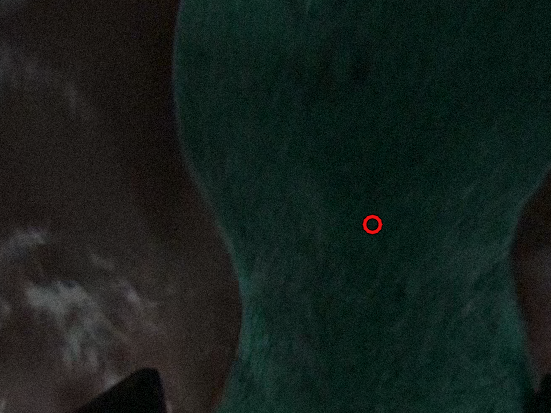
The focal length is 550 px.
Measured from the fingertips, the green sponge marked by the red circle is 31 millimetres away.
